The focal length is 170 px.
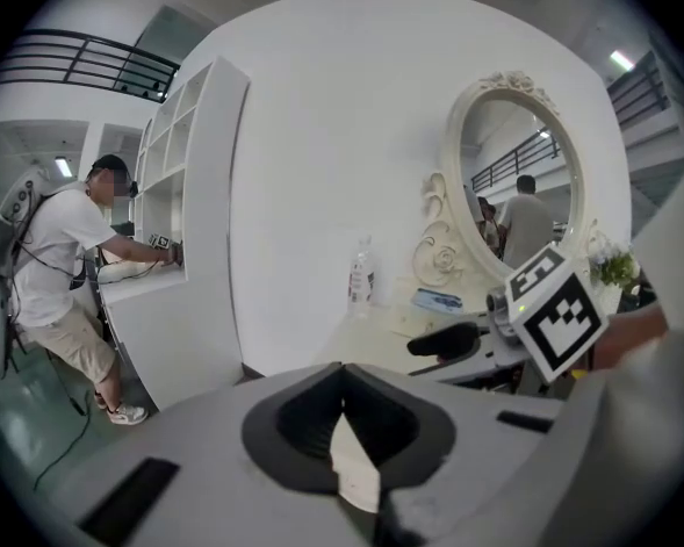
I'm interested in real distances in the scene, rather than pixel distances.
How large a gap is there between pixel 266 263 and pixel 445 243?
2.242 ft

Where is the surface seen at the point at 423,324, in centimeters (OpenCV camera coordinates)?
(18.0, 11.3, 36.1)

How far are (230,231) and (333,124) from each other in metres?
0.69

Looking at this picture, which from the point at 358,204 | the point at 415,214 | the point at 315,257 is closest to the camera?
the point at 415,214

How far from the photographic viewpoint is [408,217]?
0.46 metres

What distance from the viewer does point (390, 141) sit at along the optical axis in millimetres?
439

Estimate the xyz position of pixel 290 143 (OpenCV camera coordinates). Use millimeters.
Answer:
(-201, -512, 587)

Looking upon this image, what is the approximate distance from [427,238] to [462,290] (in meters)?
0.18

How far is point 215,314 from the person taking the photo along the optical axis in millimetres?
792

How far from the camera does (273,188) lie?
655 mm

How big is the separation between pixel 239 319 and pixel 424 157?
1105 mm

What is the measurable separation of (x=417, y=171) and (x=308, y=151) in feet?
1.29

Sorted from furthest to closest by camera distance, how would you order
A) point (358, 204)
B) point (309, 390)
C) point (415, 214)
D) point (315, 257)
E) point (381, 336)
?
point (315, 257), point (358, 204), point (415, 214), point (381, 336), point (309, 390)

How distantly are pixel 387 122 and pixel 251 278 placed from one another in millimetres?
833

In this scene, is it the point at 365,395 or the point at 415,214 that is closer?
the point at 365,395

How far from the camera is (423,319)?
359mm

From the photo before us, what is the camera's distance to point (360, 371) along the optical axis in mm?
93

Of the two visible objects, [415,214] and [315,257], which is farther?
[315,257]

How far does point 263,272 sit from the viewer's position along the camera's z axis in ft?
2.48

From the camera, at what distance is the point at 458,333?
18.5 cm

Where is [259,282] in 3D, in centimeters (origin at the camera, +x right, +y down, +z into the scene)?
(-38.5, 4.3, 77.9)

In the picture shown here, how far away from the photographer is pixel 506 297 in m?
0.13

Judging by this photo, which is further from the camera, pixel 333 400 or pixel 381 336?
pixel 381 336
